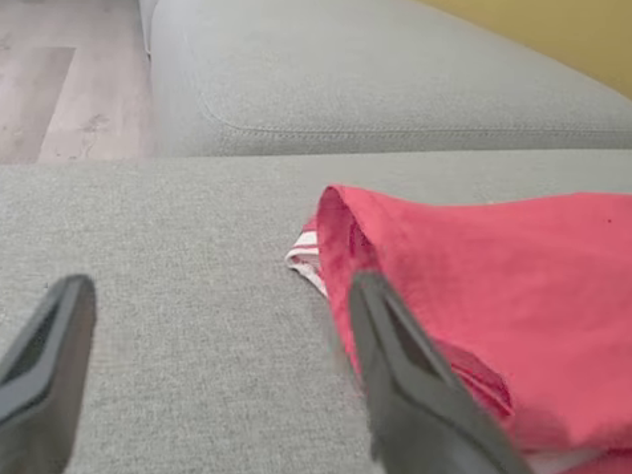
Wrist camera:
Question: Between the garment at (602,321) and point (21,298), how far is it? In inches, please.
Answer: 9.3

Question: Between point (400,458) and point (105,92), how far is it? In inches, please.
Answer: 74.0

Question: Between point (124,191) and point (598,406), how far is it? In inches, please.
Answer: 11.0

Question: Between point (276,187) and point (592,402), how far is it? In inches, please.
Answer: 9.1

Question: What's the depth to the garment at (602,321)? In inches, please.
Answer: 10.1

